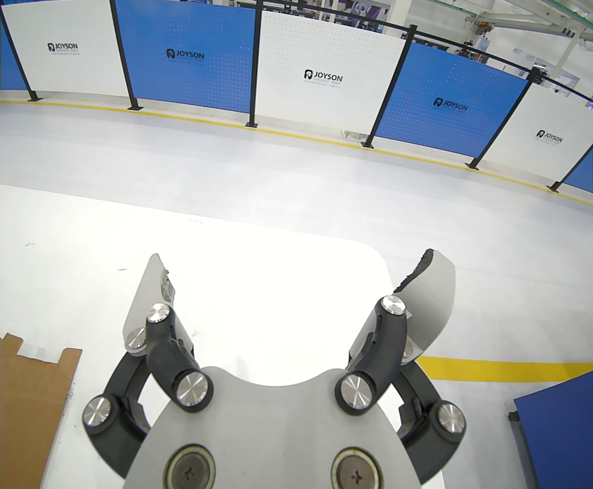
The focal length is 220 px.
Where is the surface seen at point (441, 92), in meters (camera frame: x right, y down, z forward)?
(1.649, -1.531, 2.113)

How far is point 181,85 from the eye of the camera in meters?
2.28

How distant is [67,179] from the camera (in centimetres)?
151.6

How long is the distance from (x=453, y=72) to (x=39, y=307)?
10.359ft

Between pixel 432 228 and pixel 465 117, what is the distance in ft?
5.50

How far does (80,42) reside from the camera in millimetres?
2056

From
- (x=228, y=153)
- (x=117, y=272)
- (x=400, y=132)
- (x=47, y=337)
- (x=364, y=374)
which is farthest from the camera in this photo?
(x=400, y=132)

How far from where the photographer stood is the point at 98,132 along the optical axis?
203.8 cm

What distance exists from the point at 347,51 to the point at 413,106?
0.91m

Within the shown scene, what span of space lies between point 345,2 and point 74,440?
306.7 centimetres

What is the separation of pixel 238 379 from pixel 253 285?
0.28m

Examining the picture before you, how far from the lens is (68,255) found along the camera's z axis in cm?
34.1

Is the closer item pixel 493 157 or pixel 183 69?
pixel 183 69

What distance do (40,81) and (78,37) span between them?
821 millimetres

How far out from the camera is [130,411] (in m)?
0.07

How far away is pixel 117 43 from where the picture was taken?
205.0 cm

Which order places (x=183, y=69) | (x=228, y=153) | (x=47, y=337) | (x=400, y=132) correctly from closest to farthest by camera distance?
(x=47, y=337) < (x=228, y=153) < (x=183, y=69) < (x=400, y=132)

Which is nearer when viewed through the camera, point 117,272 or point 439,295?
point 439,295

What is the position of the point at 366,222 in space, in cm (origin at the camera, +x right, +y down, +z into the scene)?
(60.0, -13.1, 156.9)

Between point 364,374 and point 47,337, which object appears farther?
point 47,337

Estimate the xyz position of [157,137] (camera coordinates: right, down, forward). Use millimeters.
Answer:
(-1146, -968, 2061)

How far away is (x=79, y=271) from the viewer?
326mm

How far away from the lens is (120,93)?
2.40 m
